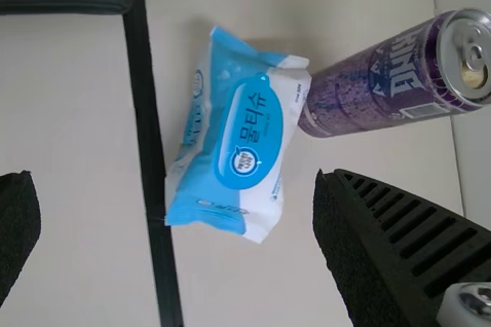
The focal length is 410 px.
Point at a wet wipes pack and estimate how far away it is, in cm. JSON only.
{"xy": [250, 93], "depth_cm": 28.0}
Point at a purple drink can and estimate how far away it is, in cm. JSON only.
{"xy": [448, 65], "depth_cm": 21.6}
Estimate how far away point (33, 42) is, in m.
0.293
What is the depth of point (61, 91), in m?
0.297
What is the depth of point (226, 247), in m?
0.327
